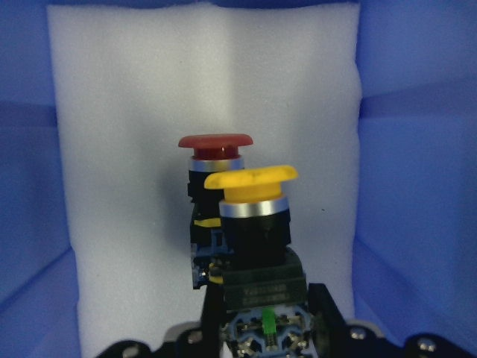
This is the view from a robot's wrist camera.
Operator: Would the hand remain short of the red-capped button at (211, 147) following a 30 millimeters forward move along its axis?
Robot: no
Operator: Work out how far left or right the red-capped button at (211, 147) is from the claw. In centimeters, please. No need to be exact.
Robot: Maybe 3 centimeters left.
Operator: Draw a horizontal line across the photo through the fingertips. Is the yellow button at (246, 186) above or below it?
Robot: The yellow button at (246, 186) appears above the fingertips in the photo.
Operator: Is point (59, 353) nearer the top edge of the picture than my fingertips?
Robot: No.
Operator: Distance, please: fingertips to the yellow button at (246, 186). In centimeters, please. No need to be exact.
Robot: 6 centimeters away.
